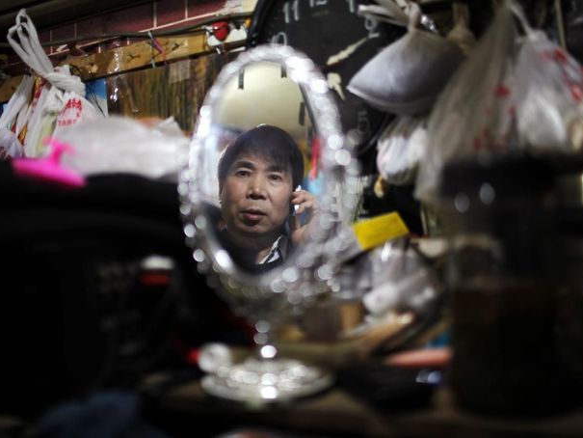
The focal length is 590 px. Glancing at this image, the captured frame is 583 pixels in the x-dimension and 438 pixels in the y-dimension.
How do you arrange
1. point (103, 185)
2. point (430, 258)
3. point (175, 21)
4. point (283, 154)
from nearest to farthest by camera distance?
1. point (103, 185)
2. point (430, 258)
3. point (283, 154)
4. point (175, 21)

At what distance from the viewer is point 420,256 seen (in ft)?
3.13

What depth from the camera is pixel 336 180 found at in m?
0.92

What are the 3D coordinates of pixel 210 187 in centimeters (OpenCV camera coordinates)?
(-14, -5, 103)

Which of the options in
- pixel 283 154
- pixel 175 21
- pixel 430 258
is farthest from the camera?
pixel 175 21

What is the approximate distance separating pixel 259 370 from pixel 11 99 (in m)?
1.40

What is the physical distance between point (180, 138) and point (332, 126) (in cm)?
28

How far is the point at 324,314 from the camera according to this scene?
0.85m

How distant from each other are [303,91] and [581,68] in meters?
0.44

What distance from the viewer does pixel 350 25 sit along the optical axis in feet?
4.08

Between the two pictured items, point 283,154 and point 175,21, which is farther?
point 175,21

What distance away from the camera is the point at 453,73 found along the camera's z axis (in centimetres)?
100

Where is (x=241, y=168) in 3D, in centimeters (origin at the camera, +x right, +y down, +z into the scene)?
(-10, -10, 119)

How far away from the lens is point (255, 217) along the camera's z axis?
1.18m

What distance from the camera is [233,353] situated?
0.85 metres

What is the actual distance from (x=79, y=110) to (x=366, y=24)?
2.59 feet

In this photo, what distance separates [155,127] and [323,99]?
0.32m

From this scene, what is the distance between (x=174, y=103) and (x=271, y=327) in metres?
0.85

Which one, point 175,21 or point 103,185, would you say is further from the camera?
point 175,21

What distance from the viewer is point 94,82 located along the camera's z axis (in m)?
1.69

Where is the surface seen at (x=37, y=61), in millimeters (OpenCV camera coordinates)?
(-712, -441, 1636)

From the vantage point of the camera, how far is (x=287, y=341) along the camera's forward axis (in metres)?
0.84
